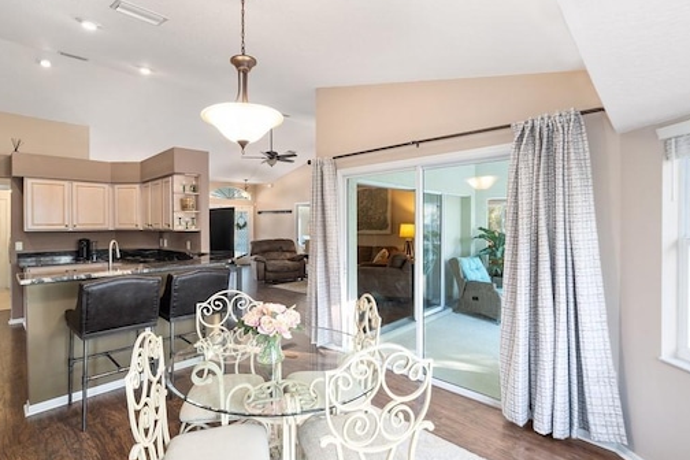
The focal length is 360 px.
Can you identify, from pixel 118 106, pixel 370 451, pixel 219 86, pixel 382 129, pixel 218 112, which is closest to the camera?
pixel 370 451

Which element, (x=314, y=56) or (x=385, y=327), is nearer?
(x=314, y=56)

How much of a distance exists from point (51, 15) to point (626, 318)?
4.83 meters

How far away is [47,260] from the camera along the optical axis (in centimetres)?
508

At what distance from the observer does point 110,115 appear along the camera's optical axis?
5.56 m

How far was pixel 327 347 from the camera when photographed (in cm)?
274

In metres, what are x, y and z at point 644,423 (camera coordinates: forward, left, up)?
(2.30, -1.75, -1.14)

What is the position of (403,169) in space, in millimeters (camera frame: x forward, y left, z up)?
(3639, -552, 603)

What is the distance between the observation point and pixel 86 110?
527cm

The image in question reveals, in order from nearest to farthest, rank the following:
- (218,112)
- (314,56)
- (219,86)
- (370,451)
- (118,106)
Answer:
(370,451)
(218,112)
(314,56)
(219,86)
(118,106)

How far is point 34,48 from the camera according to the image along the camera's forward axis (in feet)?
12.2

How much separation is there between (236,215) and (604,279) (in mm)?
9978

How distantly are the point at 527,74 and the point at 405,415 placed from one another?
2663 millimetres

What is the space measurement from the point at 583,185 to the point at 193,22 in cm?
302

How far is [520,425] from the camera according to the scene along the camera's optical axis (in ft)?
8.56

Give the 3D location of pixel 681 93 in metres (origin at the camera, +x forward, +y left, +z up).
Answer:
(1.81, -1.54, 0.63)

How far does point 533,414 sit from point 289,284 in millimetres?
6624

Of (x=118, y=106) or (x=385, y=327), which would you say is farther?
(x=118, y=106)

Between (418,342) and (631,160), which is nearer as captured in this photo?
(631,160)

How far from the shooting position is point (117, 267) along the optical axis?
4.50 meters

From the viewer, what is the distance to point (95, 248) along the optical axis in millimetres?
5596

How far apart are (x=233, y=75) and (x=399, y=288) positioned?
2981mm

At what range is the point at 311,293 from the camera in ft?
13.5
